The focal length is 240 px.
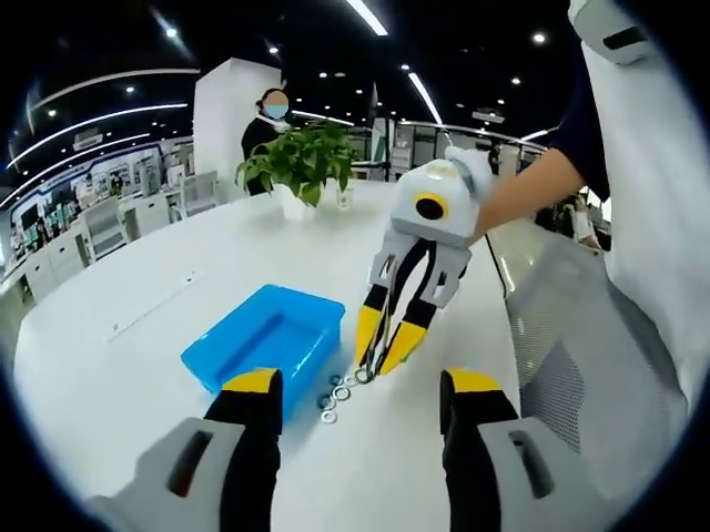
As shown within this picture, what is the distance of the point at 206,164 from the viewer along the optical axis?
2.684 m

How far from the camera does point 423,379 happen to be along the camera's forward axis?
0.238 metres

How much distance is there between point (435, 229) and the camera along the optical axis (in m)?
0.192

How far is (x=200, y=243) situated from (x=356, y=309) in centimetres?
53.5

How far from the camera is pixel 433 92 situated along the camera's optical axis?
3727 mm

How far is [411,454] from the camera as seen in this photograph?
0.157 meters

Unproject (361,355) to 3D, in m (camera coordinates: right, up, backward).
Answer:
(0.001, -0.069, -0.174)

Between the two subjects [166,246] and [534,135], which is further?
[534,135]

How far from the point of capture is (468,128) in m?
4.552

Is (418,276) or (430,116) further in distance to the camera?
(430,116)

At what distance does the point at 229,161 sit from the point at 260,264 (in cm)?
291.6

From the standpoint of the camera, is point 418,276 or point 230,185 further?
point 230,185

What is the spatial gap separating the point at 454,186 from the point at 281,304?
0.863 ft

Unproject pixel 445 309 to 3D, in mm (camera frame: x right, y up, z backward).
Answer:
(139, -69, -356)

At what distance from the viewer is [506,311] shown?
1.136 ft

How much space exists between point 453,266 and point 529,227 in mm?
5411

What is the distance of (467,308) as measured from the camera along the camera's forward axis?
0.358 m

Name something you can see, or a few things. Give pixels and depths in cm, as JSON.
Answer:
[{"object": "potted plant", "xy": [297, 161], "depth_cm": 62.1}, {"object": "container", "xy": [266, 338], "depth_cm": 28.3}, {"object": "washers", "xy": [337, 395], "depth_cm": 22.0}, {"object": "tweezers", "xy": [369, 357], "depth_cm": 17.4}]
